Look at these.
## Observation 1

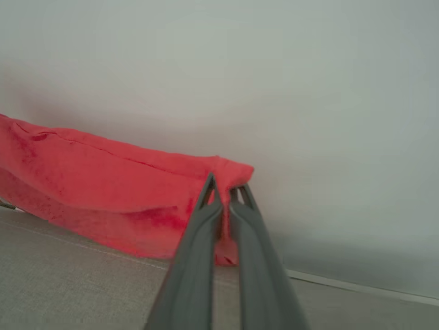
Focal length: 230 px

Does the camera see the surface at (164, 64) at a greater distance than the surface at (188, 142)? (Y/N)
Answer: N.
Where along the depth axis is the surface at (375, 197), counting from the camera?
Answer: Around 244 millimetres.
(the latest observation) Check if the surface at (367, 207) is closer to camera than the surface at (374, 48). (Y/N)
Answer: N.
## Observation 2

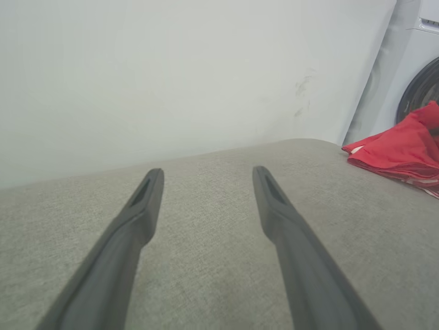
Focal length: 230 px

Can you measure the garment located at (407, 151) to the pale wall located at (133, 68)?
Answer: Around 492 millimetres.
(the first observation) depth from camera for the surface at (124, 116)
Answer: Around 228 millimetres.
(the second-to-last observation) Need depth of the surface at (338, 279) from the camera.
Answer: Around 355 millimetres.
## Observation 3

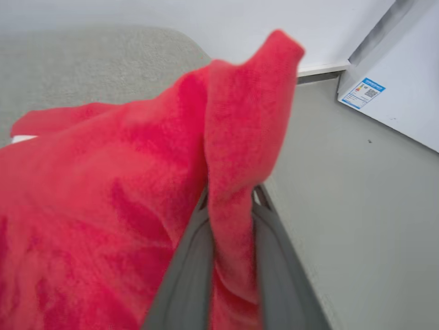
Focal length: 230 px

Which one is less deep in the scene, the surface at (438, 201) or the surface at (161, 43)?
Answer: The surface at (161, 43).
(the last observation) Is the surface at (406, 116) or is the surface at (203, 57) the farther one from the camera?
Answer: The surface at (406, 116).
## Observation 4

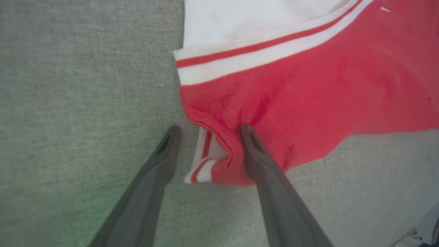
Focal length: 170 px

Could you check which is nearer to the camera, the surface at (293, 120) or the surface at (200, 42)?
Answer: The surface at (200, 42).
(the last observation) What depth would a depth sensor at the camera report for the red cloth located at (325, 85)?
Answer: Around 127 millimetres.
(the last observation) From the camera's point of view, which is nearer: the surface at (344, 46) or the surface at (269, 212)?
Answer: The surface at (269, 212).
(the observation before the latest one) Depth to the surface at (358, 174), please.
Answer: Around 681 millimetres.
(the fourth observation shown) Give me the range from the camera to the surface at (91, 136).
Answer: Around 84 millimetres.
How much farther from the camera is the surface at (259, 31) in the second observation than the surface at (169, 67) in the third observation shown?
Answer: 292 millimetres.
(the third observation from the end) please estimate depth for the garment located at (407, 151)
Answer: Around 362 millimetres.
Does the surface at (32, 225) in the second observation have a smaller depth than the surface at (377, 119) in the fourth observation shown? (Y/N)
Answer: N.
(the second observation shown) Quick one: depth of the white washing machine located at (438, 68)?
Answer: Around 873 millimetres.
